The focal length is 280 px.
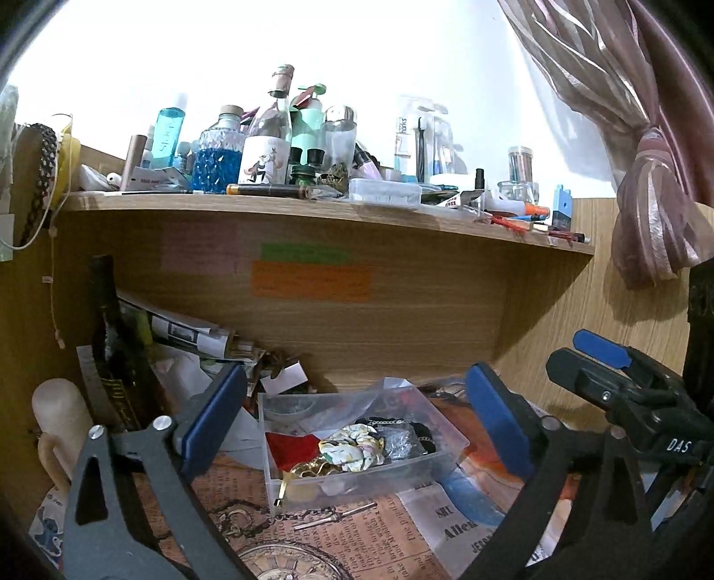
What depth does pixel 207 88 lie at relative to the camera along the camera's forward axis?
35.4cm

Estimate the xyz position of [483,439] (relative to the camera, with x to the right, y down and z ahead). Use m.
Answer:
(0.225, 0.266, 0.394)

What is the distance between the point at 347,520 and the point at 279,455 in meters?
0.117

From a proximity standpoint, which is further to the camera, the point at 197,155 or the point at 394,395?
the point at 394,395

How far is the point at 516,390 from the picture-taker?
1.607 ft

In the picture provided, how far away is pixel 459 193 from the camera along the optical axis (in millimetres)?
246

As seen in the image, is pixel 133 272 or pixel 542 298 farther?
pixel 542 298

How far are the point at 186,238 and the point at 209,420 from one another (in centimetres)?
43.1

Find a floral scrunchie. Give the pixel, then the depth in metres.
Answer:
(357, 446), 0.261 metres

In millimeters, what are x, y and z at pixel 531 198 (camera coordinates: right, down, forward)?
(302, -157, 385)

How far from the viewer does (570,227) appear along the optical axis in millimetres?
371

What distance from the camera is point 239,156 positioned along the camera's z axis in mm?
254

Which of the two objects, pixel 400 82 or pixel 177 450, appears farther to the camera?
pixel 400 82

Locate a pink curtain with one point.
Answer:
(647,179)

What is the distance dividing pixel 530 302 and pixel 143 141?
690 mm

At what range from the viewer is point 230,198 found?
214mm

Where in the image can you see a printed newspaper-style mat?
(357, 536)

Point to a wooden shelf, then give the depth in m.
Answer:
(313, 208), 0.232 m

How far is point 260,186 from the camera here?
8.75 inches

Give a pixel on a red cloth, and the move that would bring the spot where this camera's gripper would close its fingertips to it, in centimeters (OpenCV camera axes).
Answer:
[292,446], offset (-7.6, 15.3, 15.1)

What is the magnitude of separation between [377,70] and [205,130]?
0.377 meters

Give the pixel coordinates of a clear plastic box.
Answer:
[357,480]

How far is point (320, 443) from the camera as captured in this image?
0.850 ft
